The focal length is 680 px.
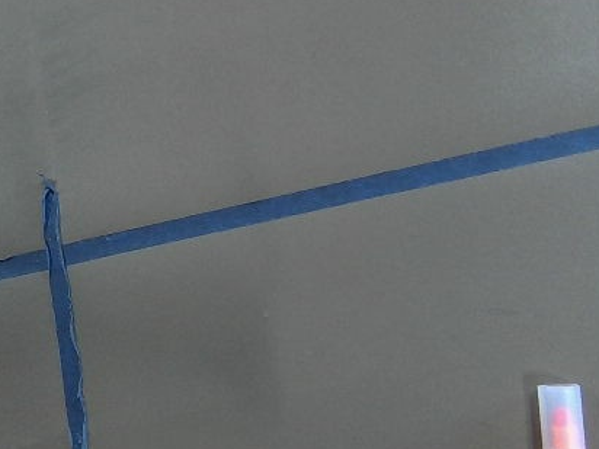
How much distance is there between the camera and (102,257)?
30.9 centimetres

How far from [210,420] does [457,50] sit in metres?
0.20

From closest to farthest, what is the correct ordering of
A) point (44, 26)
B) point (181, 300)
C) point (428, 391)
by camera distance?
point (428, 391)
point (181, 300)
point (44, 26)

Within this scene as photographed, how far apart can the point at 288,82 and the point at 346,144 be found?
4.0 centimetres

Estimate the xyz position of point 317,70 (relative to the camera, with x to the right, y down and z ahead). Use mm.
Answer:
(8, -70, 311)

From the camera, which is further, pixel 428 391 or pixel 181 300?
pixel 181 300

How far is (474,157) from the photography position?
295mm

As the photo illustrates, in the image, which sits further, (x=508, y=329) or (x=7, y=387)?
(x=7, y=387)

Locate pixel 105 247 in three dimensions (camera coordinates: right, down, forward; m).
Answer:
(-0.090, 0.011, 0.310)

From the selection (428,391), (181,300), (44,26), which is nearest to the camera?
(428,391)

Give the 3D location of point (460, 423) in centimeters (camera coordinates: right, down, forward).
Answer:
(6.6, 8.2, 27.7)

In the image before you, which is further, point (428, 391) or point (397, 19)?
point (397, 19)

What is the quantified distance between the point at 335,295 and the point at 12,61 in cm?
19.7

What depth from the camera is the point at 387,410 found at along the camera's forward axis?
281 mm

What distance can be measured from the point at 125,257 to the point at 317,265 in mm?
89

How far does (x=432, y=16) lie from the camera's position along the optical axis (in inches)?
12.16

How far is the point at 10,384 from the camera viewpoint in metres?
0.30

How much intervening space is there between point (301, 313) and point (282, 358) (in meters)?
0.02

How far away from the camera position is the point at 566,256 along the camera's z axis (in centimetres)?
28.3

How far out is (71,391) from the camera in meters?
0.30

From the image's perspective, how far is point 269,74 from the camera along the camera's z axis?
314mm

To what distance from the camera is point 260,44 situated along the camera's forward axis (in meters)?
0.32

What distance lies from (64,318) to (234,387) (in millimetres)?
86
